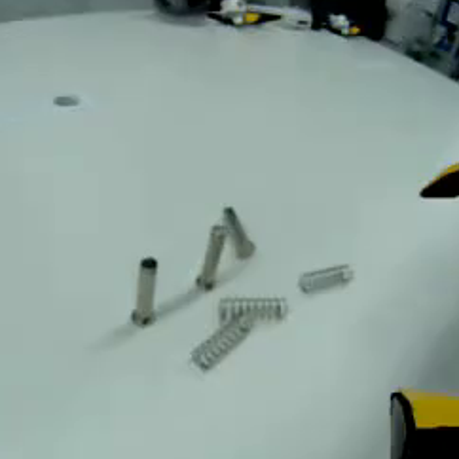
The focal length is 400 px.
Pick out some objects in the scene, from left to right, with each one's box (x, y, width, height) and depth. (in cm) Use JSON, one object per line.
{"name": "metal spring", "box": [192, 315, 62, 55], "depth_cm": 28.2}
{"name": "metal spring", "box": [218, 298, 70, 26], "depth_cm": 29.5}
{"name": "metal spring", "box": [300, 266, 53, 28], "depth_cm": 32.7}

